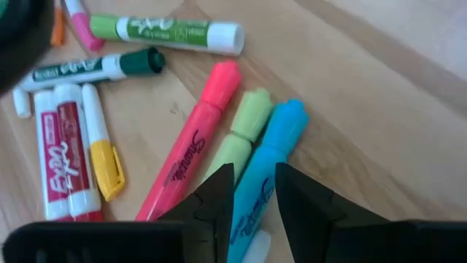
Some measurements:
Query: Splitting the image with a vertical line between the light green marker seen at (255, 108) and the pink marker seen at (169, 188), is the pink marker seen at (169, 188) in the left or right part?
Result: left
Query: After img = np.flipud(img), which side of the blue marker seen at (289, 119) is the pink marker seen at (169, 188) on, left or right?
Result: left
